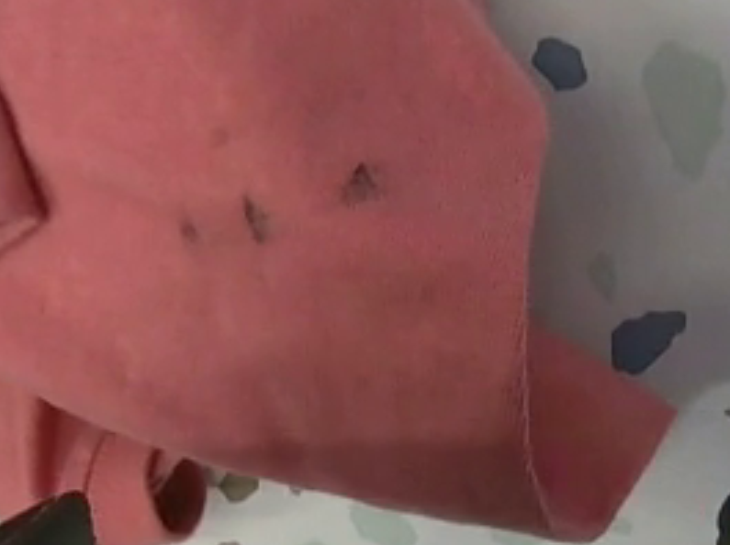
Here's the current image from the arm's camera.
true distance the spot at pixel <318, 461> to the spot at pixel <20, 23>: 7.5 centimetres.
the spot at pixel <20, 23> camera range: 15.8 centimetres.
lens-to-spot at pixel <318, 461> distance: 15.2 centimetres.
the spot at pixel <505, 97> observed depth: 14.0 centimetres.
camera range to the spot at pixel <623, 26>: 17.3 centimetres.
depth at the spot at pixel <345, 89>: 14.3 centimetres.
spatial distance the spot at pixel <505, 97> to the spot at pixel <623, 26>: 4.3 centimetres.
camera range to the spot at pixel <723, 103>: 17.0 centimetres.
